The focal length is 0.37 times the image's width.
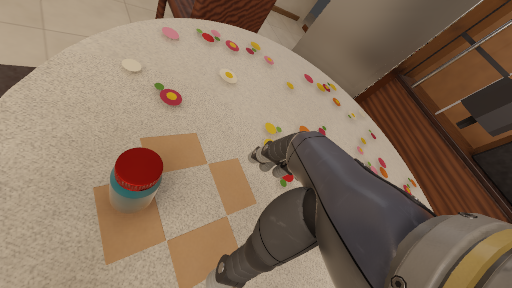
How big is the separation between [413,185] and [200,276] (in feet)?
3.772

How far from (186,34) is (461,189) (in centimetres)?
226.1

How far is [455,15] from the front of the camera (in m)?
1.371

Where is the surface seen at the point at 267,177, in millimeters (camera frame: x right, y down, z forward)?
(32, 94, 571)

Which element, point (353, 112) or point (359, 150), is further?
point (353, 112)

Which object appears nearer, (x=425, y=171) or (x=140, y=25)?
(x=140, y=25)

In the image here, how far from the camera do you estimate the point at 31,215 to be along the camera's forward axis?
297mm

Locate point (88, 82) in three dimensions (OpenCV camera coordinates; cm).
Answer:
(-36.3, -13.3, 43.9)

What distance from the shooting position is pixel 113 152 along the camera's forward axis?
0.396 metres

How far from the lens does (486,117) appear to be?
372 millimetres

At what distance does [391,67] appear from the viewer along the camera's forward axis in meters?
1.680

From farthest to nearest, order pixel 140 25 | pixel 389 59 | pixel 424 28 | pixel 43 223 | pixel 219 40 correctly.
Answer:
pixel 389 59, pixel 424 28, pixel 219 40, pixel 140 25, pixel 43 223

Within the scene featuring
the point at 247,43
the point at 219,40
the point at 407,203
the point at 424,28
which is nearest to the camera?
the point at 407,203

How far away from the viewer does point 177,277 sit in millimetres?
350

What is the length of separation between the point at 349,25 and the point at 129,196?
2248 millimetres

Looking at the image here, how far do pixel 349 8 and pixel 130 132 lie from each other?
2.202 metres

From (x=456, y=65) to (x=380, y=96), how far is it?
4.505 feet

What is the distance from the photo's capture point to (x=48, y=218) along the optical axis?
30.5cm

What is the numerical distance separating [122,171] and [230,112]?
392 millimetres

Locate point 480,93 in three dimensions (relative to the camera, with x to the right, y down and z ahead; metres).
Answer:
(0.433, -0.097, 0.391)

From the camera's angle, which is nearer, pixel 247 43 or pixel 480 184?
pixel 247 43

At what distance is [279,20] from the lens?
11.388 ft

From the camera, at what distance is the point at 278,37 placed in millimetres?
3075
